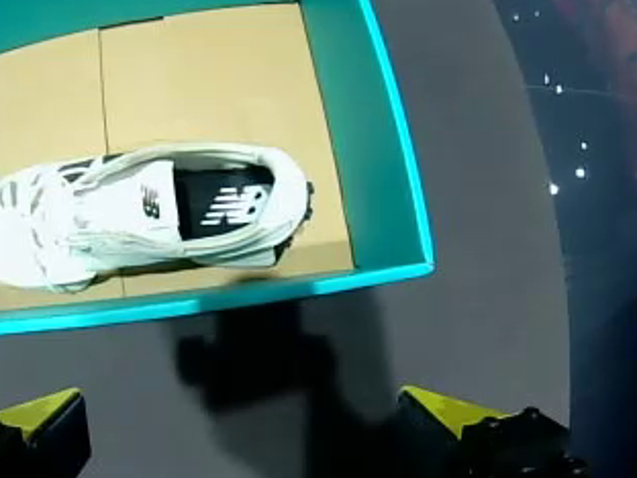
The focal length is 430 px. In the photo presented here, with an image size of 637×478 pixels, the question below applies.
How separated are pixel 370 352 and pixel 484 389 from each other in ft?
0.489

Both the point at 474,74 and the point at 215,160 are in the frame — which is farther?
the point at 474,74

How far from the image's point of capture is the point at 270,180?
0.335 metres

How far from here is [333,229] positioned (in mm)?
400

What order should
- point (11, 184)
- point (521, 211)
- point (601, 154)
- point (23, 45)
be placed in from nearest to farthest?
1. point (11, 184)
2. point (23, 45)
3. point (521, 211)
4. point (601, 154)

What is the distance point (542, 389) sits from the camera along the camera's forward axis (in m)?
0.454

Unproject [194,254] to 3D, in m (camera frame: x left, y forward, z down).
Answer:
(0.082, 0.280, 0.010)

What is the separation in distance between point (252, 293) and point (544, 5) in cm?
62.0

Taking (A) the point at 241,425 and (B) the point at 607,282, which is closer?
(A) the point at 241,425

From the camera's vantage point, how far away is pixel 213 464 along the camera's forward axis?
1.168ft

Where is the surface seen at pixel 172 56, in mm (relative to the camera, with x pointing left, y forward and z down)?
(136, 377, -179)

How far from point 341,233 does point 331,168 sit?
0.202 feet

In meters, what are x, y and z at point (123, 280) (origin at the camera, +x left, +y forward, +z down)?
(0.170, 0.352, 0.037)

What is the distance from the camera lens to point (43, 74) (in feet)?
1.125

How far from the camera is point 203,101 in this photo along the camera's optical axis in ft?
1.252

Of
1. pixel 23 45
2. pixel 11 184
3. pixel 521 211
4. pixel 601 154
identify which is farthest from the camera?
pixel 601 154

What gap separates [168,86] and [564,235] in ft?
1.584

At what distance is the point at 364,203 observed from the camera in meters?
0.355

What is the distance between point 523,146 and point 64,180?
1.590 ft

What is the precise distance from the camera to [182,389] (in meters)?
0.357

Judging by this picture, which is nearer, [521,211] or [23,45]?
[23,45]

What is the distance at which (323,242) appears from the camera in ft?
1.306

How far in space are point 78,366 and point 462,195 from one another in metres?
0.417
